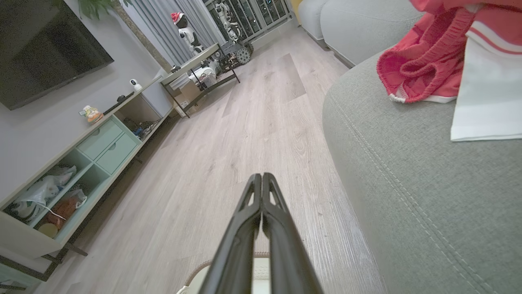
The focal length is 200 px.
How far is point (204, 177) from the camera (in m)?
1.139
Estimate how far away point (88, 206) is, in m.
1.291
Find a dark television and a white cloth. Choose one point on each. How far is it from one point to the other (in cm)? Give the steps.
Dark television: at (51, 51), depth ≈ 160.3 cm
White cloth: at (488, 108), depth ≈ 18.4 cm
Difference in the image plane ≈ 210.1 cm
Depth difference = 160.3 − 18.4 = 141.9 cm
Distance = √(difference in the image plane² + depth difference²) = √(210.1² + 141.9²) = 253.5 cm
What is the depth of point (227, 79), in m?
2.340
